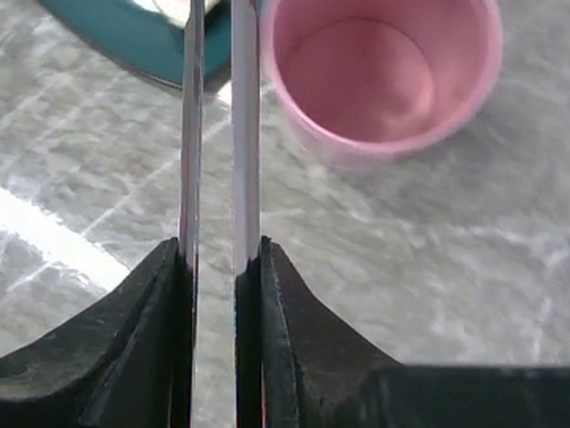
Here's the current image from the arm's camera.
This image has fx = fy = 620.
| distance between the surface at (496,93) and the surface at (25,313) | 0.37m. |
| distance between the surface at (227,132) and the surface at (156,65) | 0.07m. |
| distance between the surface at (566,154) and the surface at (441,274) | 0.12m. |
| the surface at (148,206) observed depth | 0.44m. |
